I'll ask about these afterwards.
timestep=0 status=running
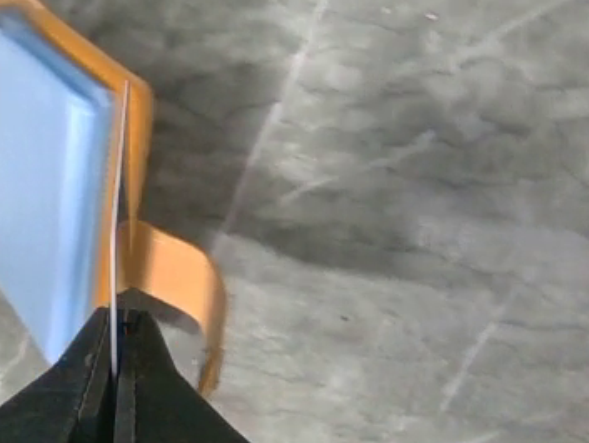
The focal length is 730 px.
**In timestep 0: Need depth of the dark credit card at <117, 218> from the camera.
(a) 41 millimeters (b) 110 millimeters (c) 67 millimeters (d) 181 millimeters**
(d)

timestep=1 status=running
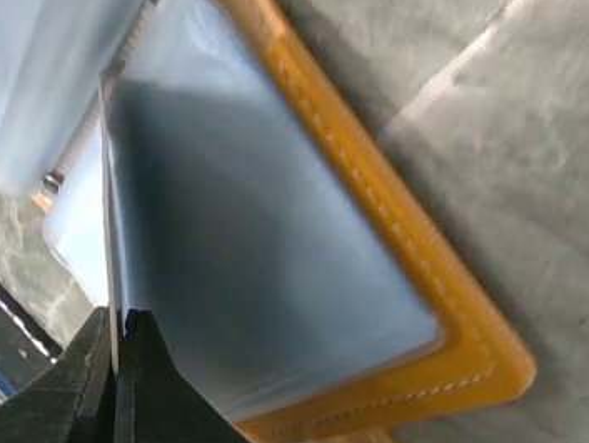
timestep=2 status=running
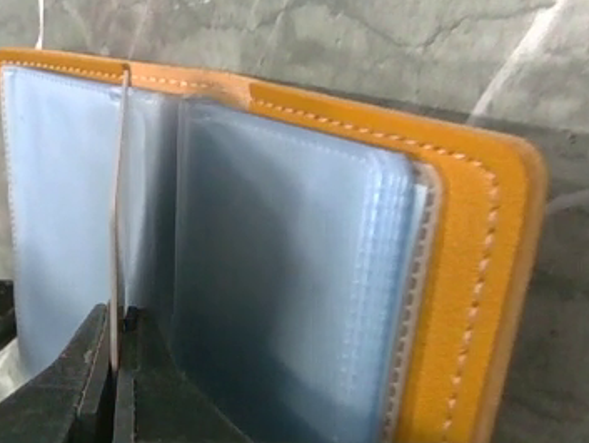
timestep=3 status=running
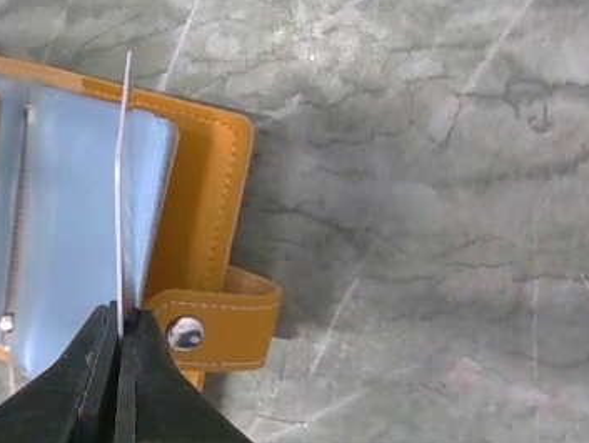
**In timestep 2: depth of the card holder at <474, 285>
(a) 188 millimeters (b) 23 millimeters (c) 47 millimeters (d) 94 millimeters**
(d)

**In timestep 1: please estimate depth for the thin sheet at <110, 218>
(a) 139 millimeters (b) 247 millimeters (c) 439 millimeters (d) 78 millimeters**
(a)

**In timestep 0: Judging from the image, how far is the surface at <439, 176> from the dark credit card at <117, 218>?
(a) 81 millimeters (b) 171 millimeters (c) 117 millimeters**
(a)

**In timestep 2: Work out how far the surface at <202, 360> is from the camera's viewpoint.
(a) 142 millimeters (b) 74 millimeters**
(a)

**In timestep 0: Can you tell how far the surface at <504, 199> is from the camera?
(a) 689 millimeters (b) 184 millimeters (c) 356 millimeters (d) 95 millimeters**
(b)

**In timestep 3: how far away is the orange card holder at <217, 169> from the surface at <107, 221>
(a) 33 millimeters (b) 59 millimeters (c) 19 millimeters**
(a)

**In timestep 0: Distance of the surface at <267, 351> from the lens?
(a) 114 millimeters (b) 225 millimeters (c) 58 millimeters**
(b)

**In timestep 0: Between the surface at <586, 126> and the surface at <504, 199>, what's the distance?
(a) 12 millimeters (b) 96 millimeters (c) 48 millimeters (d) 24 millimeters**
(d)

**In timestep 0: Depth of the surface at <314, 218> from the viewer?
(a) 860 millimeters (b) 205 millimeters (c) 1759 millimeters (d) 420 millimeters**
(b)

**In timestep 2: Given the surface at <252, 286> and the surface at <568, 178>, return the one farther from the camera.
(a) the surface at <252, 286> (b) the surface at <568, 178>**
(a)

